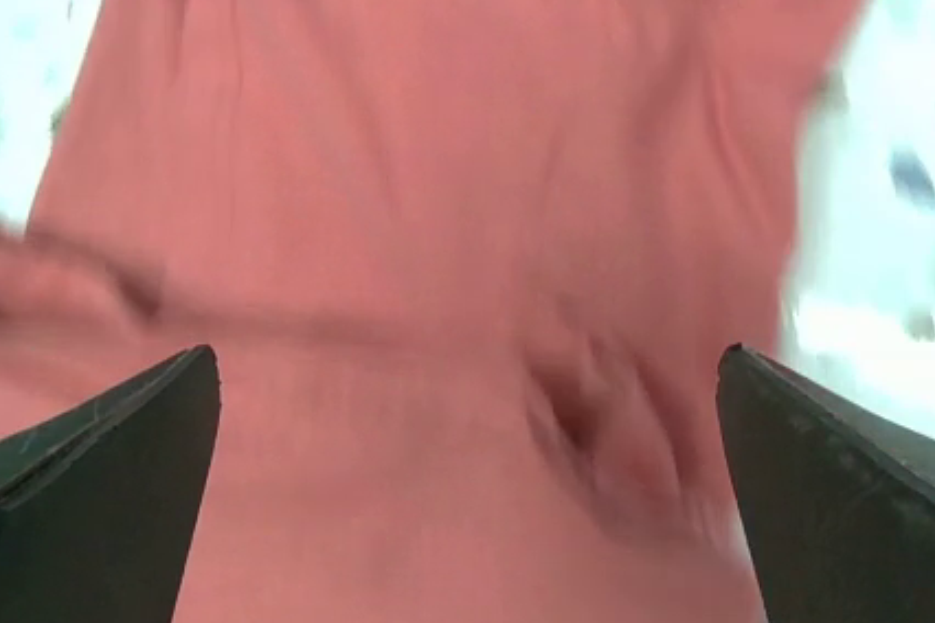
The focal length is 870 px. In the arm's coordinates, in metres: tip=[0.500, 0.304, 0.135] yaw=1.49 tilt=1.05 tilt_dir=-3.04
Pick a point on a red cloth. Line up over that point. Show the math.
Red cloth: at (479, 12)
Spot straight below the gripper: (584, 382)
Offset right in the picture ≈ -0.030 m
Offset up in the picture ≈ 0.115 m
Picture right, in the arm's axes = (cos(yaw), sin(yaw)) = (cos(1.49), sin(1.49)) = (0.081, 0.997)
Picture up, in the arm's axes = (-sin(yaw), cos(yaw)) = (-0.997, 0.081)
Move = offset right * picture right + offset up * picture up = -0.030 * (0.081, 0.997) + 0.115 * (-0.997, 0.081) = (-0.117, -0.021) m
Target = tip + move = (0.500, 0.304) + (-0.117, -0.021) = (0.383, 0.283) m
Length of the move = sqrt((-0.117)^2 + (-0.021)^2) = 0.119 m
Lined up already (within 0.02 m)? 0.119 >= 0.02, so no
